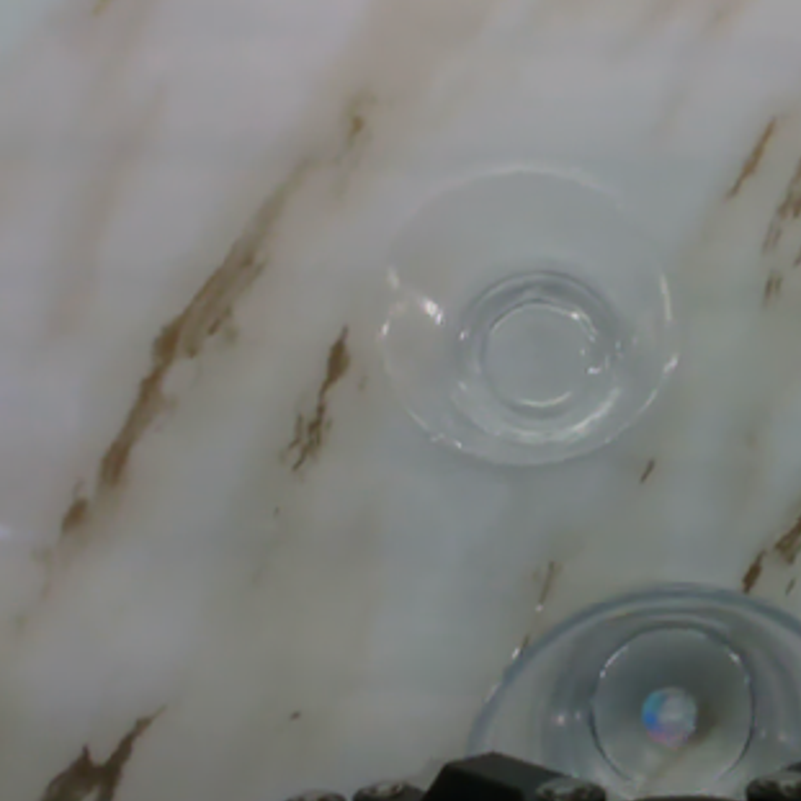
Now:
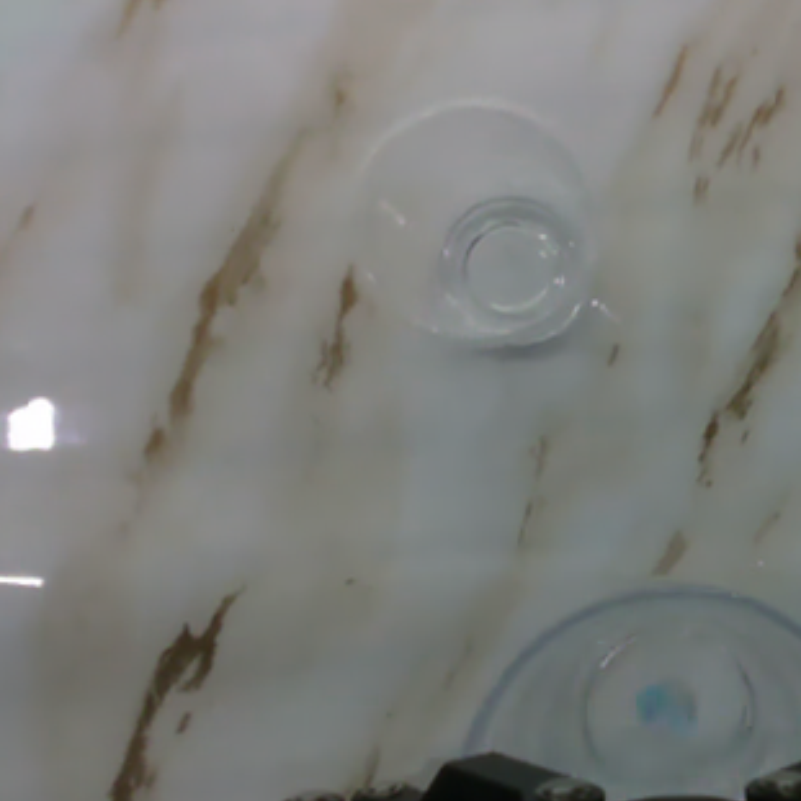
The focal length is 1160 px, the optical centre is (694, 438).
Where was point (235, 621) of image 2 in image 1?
[148, 748]
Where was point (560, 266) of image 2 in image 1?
[597, 358]
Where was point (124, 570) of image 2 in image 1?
[15, 670]
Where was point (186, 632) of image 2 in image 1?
[86, 756]
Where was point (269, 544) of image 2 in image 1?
[200, 657]
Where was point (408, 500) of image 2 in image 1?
[380, 620]
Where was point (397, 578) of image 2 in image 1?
[355, 714]
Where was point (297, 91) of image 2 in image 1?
[306, 112]
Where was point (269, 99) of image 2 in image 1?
[270, 116]
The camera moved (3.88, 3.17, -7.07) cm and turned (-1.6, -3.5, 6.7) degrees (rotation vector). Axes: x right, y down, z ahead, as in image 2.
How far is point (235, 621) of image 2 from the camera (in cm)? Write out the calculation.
In image 1: (148, 748)
Lens distortion: small
Corrected for the turn = (148, 748) rotated by (1.6, 3.5, -6.7) degrees = (272, 762)
Disparity in y = 762 − 621 = 141 px
Pixels from centre = 762 − 438 = 324 px
Depth = (focal length × move down − pixels from centre × move ahead) / disparity = (1160 × 3.17 − 324 × (-7.07)) / 141 = (3677.2 − (-2290.68)) / 141 = 5967.88 / 141 = 42.3 cm
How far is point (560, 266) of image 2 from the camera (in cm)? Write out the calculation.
In image 1: (597, 358)
Lens distortion: small
Corrected for the turn = (597, 358) rotated by (1.6, 3.5, -6.7) degrees = (657, 334)
Disparity in x = 657 − 560 = 97 px
Pixels from centre = 657 − 694 = -37 px
Depth = (focal length × move right − pixels from centre × move ahead) / disparity = (1160 × 3.88 − (-37) × (-7.07)) / 97 = (4500.8 − 261.59) / 97 = 4239.21 / 97 = 43.7 cm
